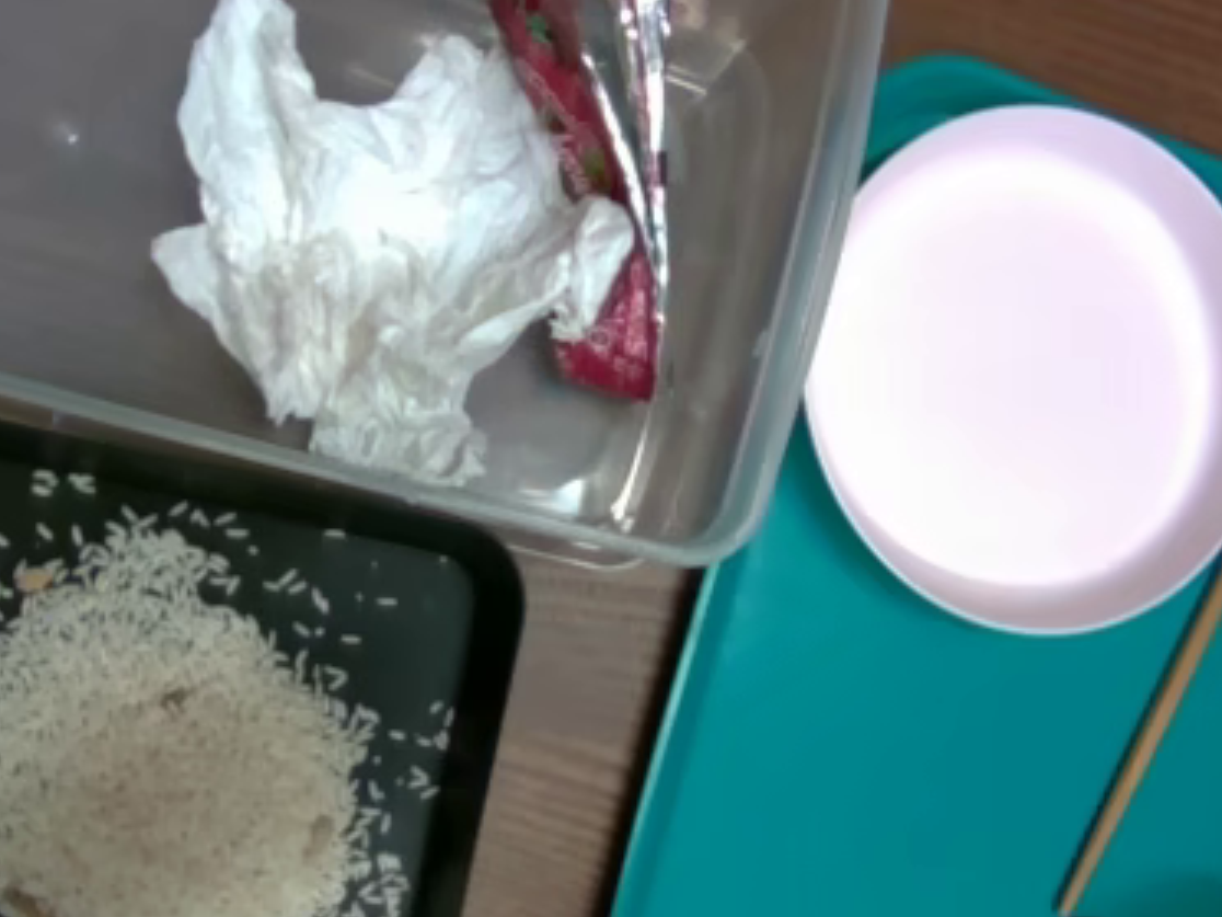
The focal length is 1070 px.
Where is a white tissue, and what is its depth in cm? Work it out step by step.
Location: (389, 241)
Edge pixels: (200, 198), (602, 299)
Size in the image = sqrt((602 - 200)^2 + (299 - 198)^2) = 414 px
True size ≈ 12.5 cm
Depth = focal length * true size / size in the image = 1070 * 12.5 / 414 = 32.3 cm
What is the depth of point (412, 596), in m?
0.359
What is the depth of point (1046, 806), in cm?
40.1
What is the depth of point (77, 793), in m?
0.341
